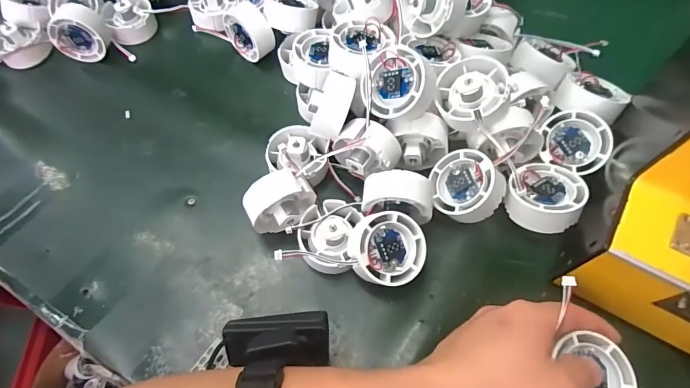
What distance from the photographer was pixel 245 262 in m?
0.33

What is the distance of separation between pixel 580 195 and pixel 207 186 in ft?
0.99

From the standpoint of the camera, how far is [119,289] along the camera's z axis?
0.31 m

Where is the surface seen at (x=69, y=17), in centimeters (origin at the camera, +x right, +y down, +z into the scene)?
(-27.1, -17.3, 38.1)

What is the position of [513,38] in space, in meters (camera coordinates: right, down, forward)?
(0.154, -0.145, 0.393)

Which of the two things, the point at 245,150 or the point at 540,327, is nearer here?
the point at 540,327

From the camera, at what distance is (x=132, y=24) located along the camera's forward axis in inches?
17.01

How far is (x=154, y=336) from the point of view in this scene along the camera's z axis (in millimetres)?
296

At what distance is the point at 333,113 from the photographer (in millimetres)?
338

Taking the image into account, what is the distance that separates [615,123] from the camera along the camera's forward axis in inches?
14.38

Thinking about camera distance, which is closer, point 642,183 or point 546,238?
point 642,183

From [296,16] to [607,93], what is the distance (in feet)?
0.95

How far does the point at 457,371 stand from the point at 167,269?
0.23m

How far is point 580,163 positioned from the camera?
1.142ft

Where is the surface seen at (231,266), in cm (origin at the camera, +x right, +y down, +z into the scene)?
(-9.4, 6.0, 32.8)

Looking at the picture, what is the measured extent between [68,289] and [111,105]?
0.618 ft

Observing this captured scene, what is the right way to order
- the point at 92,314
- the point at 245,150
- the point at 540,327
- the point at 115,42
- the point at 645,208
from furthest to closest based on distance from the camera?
the point at 115,42, the point at 245,150, the point at 92,314, the point at 645,208, the point at 540,327

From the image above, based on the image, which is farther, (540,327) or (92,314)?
(92,314)

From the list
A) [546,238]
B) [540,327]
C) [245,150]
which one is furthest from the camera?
[245,150]

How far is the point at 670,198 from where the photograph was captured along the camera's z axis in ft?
0.87

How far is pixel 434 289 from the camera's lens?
1.039 ft

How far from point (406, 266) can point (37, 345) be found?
0.92 metres

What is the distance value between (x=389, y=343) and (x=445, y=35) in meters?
0.27
